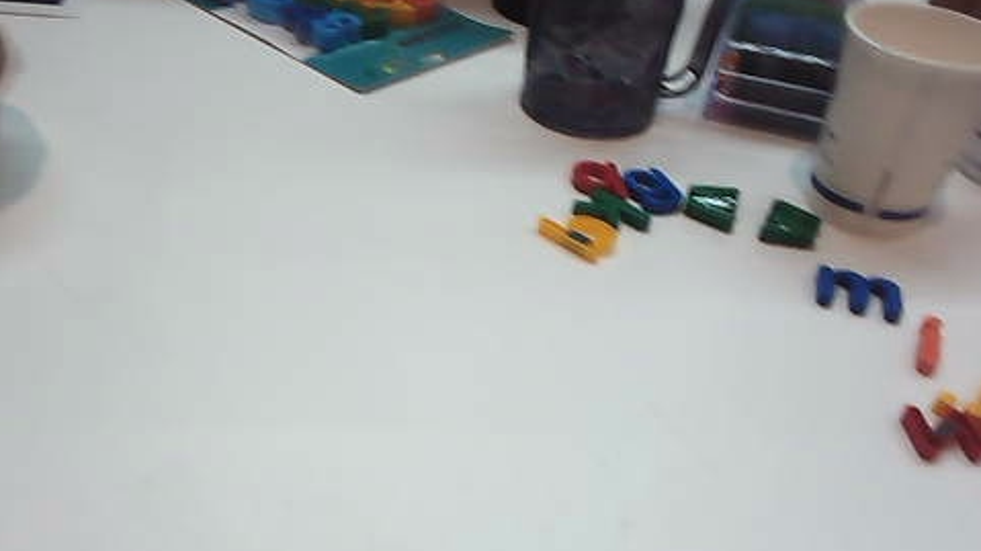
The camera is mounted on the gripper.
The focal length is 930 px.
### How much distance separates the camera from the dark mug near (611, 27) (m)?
Roughly 0.439m

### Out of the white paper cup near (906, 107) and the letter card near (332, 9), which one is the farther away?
The letter card

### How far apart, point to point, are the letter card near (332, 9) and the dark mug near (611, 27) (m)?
Roughly 0.183m

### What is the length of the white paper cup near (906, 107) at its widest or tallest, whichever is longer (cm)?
Roughly 9.6cm

